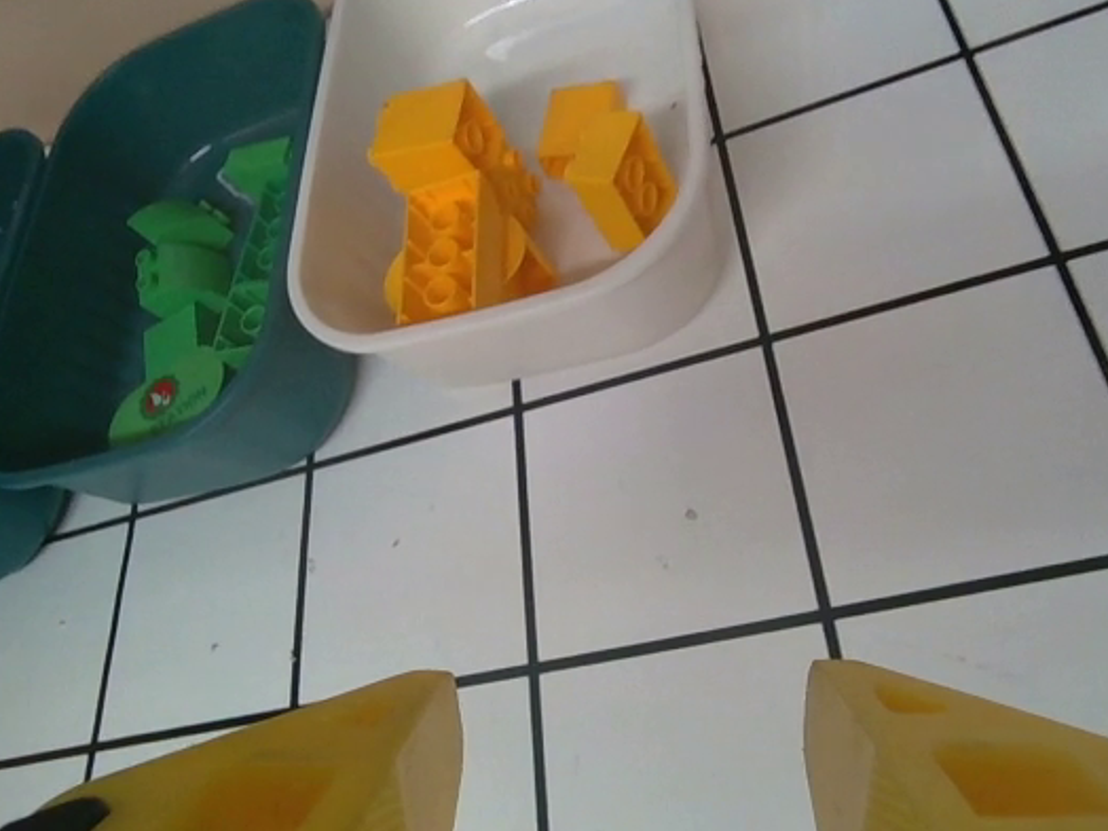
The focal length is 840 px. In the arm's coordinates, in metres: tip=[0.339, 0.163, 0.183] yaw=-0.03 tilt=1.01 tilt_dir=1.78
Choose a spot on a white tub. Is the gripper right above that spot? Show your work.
White tub: pixel (654, 15)
Spot straight below the gripper: (851, 800)
Offset right in the picture ≈ -0.038 m
Offset up in the picture ≈ 0.333 m
Picture right, in the arm's axes = (cos(yaw), sin(yaw)) = (cos(-0.03), sin(-0.03)) = (1.000, -0.030)
Picture up, in the arm's axes = (-sin(yaw), cos(yaw)) = (0.030, 1.000)
Move = offset right × picture right + offset up × picture up = -0.038 × (1.000, -0.030) + 0.333 × (0.030, 1.000) = (-0.028, 0.334) m
New position = tip + move = (0.339, 0.163) + (-0.028, 0.334) = (0.311, 0.497) m
Length of the move = √((-0.028)² + 0.334²) = 0.335 m
Lined up (within 0.02 m)? 0.335 ≥ 0.02, so no
